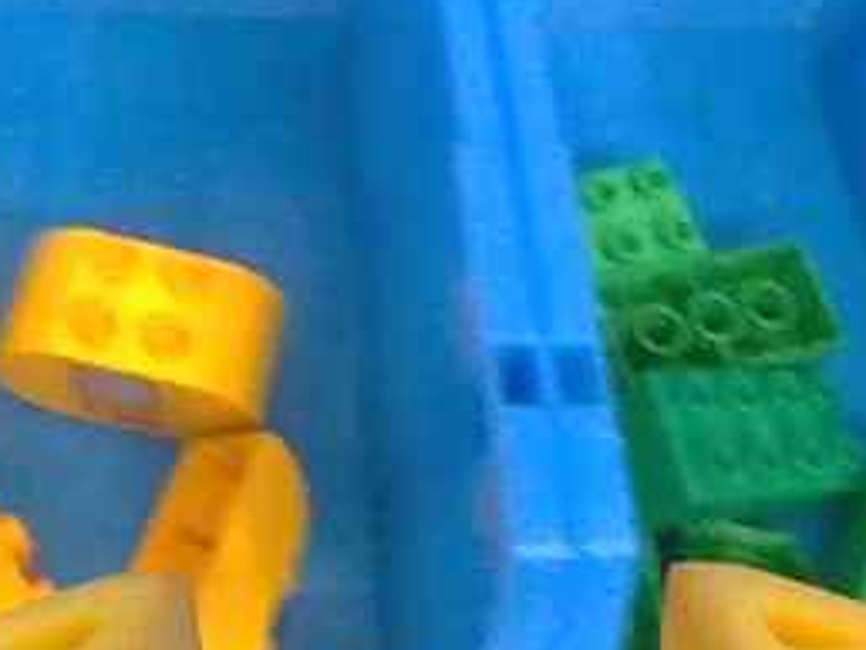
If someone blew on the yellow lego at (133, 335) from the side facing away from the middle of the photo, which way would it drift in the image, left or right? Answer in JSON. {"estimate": "right"}
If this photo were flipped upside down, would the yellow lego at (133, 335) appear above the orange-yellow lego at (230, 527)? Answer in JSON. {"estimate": "no"}
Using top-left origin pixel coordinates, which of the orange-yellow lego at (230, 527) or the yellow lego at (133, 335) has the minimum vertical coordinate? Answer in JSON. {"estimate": "the yellow lego"}
